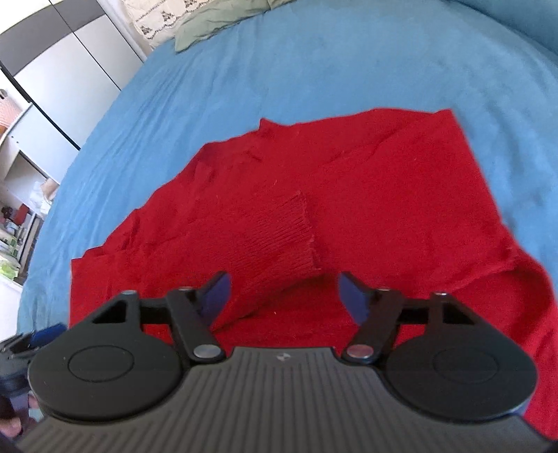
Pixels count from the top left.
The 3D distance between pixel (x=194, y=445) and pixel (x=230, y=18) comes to 1107 millimeters.
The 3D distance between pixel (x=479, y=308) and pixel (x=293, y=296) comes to 143 millimeters.
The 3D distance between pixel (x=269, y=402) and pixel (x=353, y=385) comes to 19 millimeters.
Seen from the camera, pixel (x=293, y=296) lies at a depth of 188 millimeters.
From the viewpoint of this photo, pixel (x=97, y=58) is 881 millimeters away.
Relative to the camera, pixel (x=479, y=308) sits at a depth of 145 millimeters.
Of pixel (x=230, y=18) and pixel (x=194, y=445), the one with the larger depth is pixel (x=230, y=18).
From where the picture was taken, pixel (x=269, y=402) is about 45 millimeters away.
